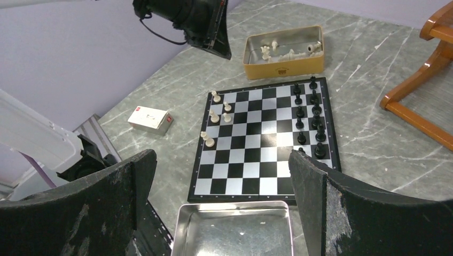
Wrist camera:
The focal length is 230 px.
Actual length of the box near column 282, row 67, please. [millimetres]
203 mm.
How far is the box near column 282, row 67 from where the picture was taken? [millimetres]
544 mm.
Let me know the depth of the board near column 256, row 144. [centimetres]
47.1 cm.
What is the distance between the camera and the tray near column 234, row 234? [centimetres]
40.3 cm.
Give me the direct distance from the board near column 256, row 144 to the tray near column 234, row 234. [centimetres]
17.2 cm.
